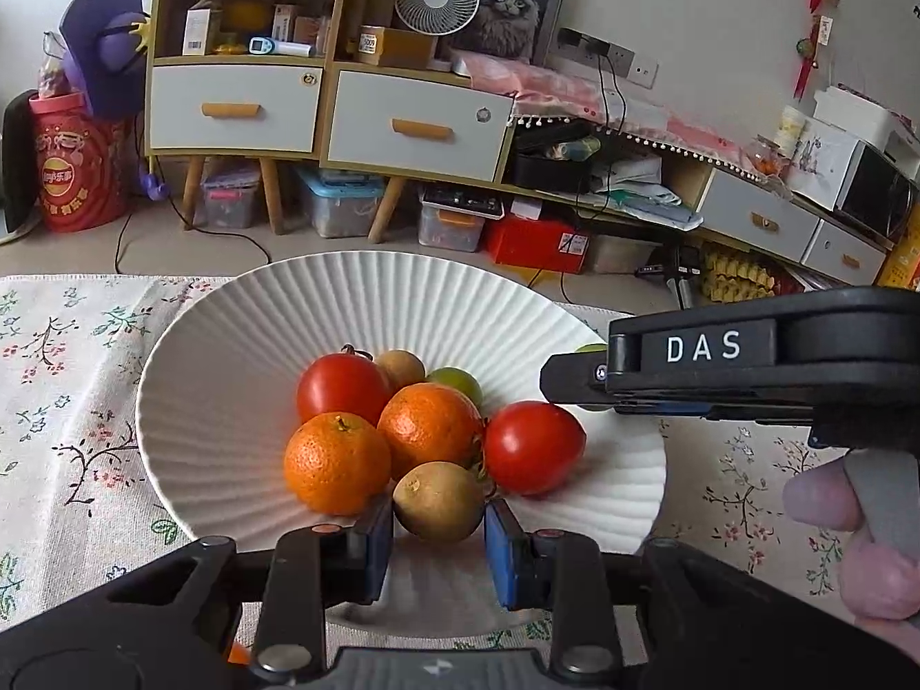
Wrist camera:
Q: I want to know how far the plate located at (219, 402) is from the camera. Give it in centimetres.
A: 18.8cm
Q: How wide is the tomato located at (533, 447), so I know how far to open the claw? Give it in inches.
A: 1.4in
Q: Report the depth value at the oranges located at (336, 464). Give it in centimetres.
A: 15.8cm
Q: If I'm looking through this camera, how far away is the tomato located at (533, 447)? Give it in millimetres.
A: 175mm
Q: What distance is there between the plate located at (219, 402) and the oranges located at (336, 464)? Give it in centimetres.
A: 6.4cm
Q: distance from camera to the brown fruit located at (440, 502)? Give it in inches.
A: 5.7in
